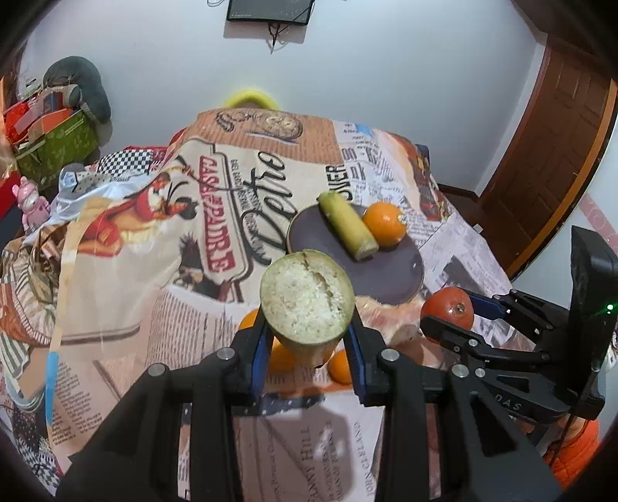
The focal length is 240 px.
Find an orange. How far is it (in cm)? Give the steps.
Pixel: (382, 218)
Endpoints: (373, 203), (399, 241)
Size in pixels = sqrt((399 - 373)^2 + (241 - 203)^2) = 46 px
Actual size: about 6.5 cm
Depth = focal length * actual size / size in pixels = 240 * 6.5 / 46 = 33.9 cm
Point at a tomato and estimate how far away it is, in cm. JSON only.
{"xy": [449, 304], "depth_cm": 15.8}
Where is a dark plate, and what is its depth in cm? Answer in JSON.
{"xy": [391, 276], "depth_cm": 30.7}
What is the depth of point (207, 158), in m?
0.393
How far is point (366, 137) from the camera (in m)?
0.567
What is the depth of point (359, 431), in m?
0.164
